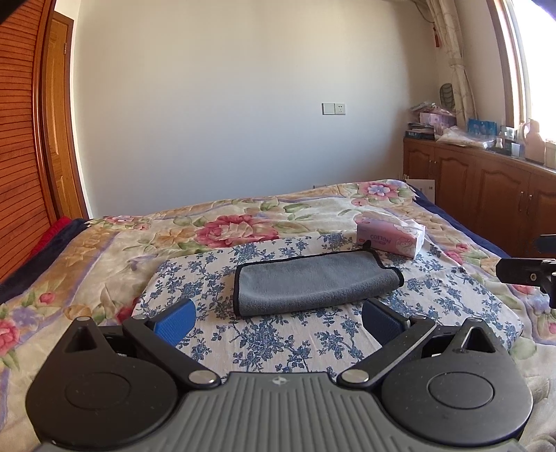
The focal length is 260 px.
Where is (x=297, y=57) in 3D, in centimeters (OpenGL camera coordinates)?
(11.1, 127.4, -146.5)

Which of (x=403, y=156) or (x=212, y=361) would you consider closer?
(x=212, y=361)

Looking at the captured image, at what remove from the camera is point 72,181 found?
1.391 m

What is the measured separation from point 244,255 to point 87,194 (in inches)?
70.28

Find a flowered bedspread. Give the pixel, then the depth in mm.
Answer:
[225,226], 865 mm

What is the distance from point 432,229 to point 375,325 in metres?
0.751

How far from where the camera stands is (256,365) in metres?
0.315

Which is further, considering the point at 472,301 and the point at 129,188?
the point at 129,188

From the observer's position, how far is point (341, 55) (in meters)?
1.481

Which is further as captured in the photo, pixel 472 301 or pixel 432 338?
pixel 472 301

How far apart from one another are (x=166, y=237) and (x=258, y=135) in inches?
44.78

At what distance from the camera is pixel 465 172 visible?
47.63 inches

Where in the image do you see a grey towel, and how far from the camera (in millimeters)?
(312, 282), 483 millimeters

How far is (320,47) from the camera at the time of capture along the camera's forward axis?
1446mm

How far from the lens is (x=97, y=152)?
58.95 inches

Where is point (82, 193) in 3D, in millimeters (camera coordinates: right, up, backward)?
(-1524, 362, -1522)

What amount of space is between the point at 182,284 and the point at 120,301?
0.163 meters

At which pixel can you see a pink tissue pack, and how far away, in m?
(391, 238), 0.562 m

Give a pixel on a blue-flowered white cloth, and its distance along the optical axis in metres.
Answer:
[263, 334], 0.370 metres

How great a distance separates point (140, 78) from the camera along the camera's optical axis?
134.6cm

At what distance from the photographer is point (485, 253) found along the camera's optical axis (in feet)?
1.865
